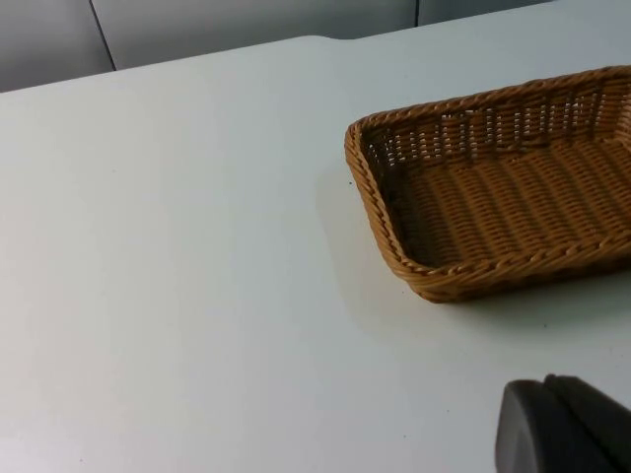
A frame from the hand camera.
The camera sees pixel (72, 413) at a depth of forty-three centimetres.
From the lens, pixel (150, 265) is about fifty-two centimetres away.
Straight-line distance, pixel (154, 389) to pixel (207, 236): fifteen centimetres.
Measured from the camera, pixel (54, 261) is fifty-three centimetres away.
